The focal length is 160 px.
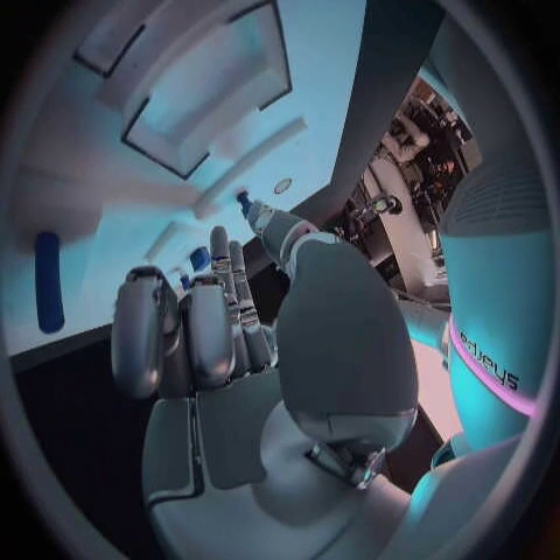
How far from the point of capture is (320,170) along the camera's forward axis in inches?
7.46

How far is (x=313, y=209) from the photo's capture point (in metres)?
0.338

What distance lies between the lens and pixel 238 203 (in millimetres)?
149

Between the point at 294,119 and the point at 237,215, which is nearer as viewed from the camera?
the point at 294,119

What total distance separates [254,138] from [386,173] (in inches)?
120.28

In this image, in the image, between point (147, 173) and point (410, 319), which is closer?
point (147, 173)

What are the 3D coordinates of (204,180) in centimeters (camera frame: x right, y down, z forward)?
(-5.3, -6.0, 10.1)

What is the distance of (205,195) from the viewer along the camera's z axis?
0.115 m

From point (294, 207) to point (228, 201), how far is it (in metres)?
0.154

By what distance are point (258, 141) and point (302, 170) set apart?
0.083 m

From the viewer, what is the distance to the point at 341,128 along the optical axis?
0.414ft

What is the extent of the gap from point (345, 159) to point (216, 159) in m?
0.198

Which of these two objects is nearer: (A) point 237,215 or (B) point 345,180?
(A) point 237,215

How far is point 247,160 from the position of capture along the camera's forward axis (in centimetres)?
10.5

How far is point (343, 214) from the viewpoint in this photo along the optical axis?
55.8 cm

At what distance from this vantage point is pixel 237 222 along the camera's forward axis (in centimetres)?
18.3

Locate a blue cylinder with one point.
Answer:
(47,298)

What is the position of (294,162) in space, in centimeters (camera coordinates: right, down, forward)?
(1.9, -9.4, 14.0)
